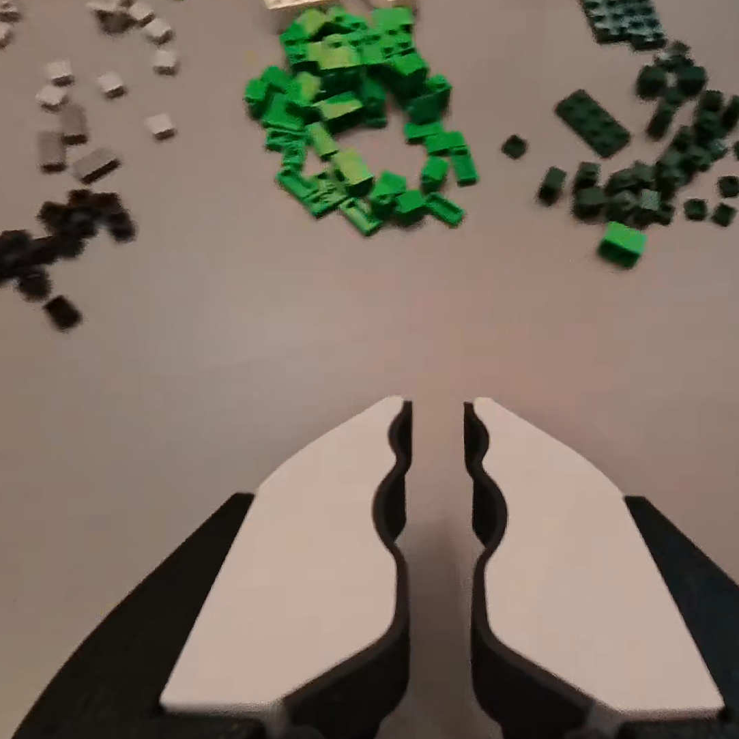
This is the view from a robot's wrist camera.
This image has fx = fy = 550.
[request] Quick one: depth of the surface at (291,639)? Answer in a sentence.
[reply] Relative to the camera, the surface at (291,639) sits at a depth of 68 mm.
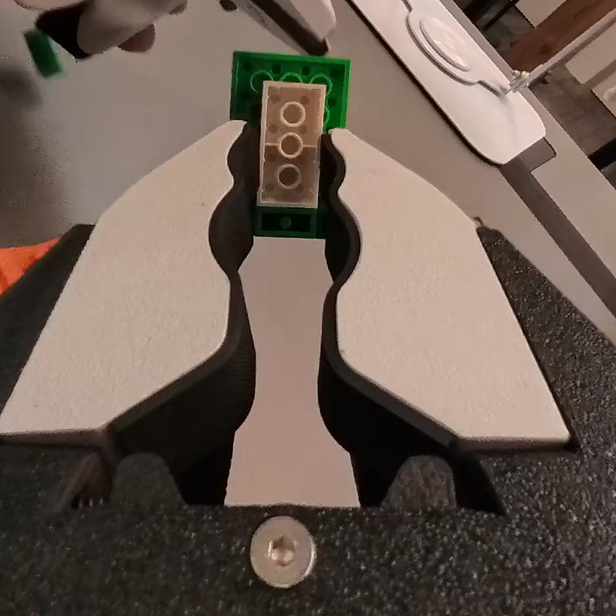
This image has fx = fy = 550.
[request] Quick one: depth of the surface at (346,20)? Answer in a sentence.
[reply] Relative to the camera, the surface at (346,20) sits at a depth of 378 mm.
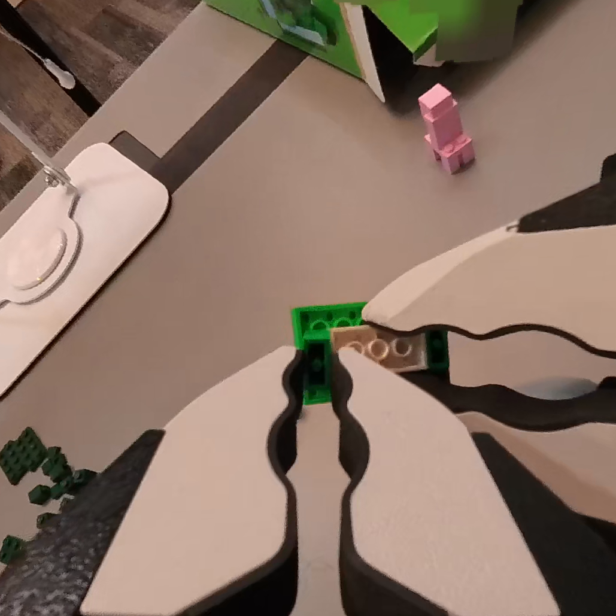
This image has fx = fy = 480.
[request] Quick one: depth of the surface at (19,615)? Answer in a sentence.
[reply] Relative to the camera, the surface at (19,615) sits at a depth of 58 mm.
